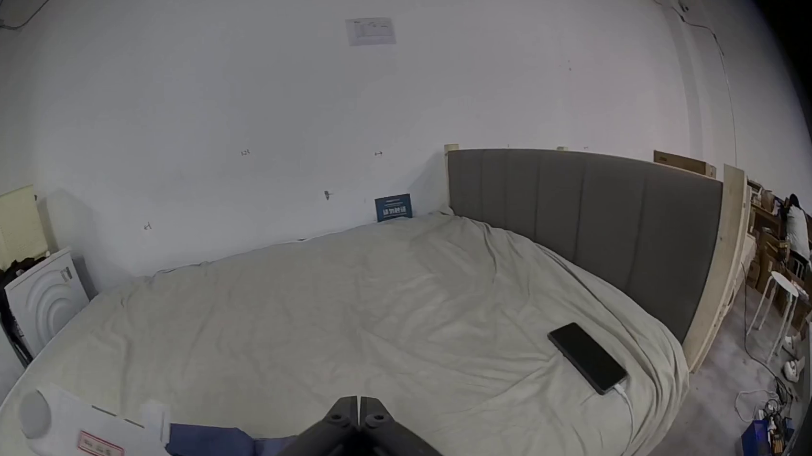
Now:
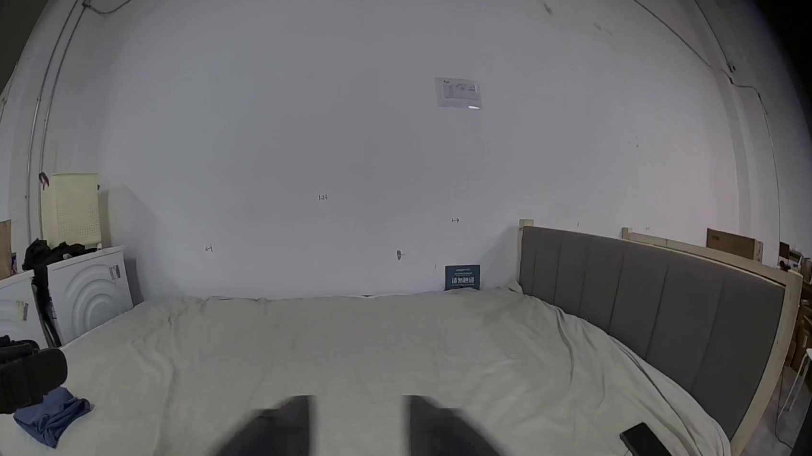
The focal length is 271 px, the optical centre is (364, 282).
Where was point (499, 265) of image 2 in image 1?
[429, 191]
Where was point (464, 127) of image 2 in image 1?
[377, 63]
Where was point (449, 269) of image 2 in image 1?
[379, 202]
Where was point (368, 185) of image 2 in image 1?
[287, 132]
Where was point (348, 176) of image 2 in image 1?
[266, 128]
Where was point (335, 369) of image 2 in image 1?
[265, 307]
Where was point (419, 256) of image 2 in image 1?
[347, 193]
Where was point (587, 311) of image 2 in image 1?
[512, 222]
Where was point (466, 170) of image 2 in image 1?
[384, 104]
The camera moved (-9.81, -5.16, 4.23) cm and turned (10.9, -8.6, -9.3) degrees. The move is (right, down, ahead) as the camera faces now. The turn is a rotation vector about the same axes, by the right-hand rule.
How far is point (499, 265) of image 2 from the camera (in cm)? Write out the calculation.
In image 1: (429, 191)
Lens distortion: too large to triangulate
Estimated depth ≈ 122.8 cm
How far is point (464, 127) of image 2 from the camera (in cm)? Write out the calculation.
In image 1: (377, 63)
Lens distortion: too large to triangulate
Estimated depth ≈ 108.1 cm
